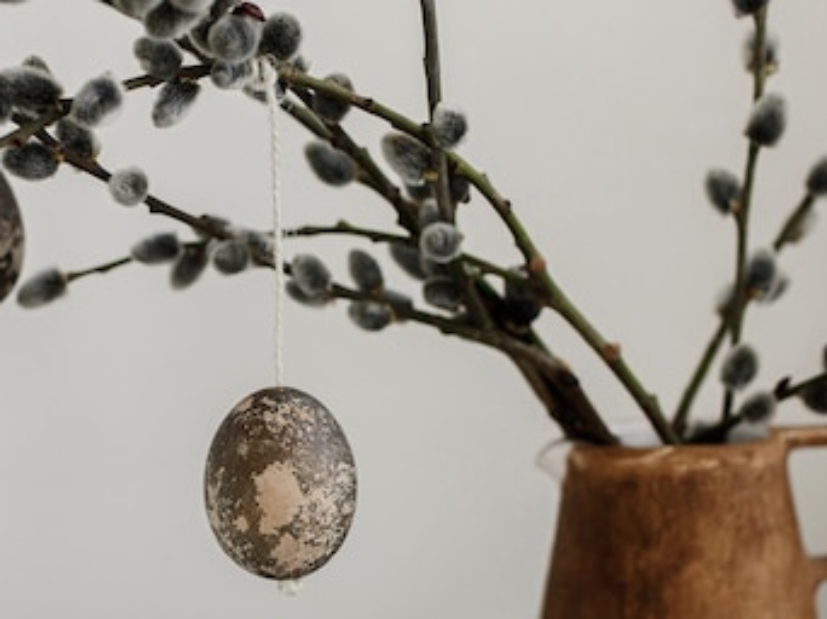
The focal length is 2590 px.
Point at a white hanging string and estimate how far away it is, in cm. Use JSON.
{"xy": [279, 230], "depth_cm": 71.3}
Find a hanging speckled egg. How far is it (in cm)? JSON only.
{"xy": [279, 484], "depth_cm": 71.0}
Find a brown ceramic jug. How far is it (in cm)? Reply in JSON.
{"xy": [704, 596], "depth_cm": 80.8}
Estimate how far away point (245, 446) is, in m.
0.714
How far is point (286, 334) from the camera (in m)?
1.012
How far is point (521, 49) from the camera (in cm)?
99.8
